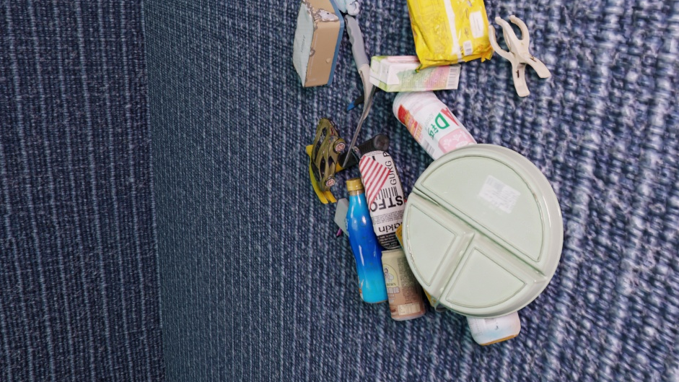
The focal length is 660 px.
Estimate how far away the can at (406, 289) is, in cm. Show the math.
Edge pixels: (397, 249), (409, 319)
Actual span ≈ 11.9 cm
Span in pixels = √((409 − 397)² + (319 − 249)²) = 71 px
Depth = focal length × actual span / span in pixels = 660 × 11.9 / 71 = 110.6 cm
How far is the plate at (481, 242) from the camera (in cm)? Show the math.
Edge pixels: (481, 144), (481, 318)
Actual span ≈ 22.6 cm
Span in pixels = 318 − 144 = 174 px
Depth = focal length × actual span / span in pixels = 660 × 22.6 / 174 = 85.7 cm
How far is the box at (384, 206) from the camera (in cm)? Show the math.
Edge pixels: (374, 151), (397, 248)
Actual span ≈ 16.7 cm
Span in pixels = √((397 − 374)² + (248 − 151)²) = 100 px
Depth = focal length × actual span / span in pixels = 660 × 16.7 / 100 = 110.2 cm
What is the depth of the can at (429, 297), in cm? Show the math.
Edge pixels: (397, 227), (440, 312)
Actual span ≈ 14.6 cm
Span in pixels = √((440 − 397)² + (312 − 227)²) = 95 px
Depth = focal length × actual span / span in pixels = 660 × 14.6 / 95 = 101.4 cm
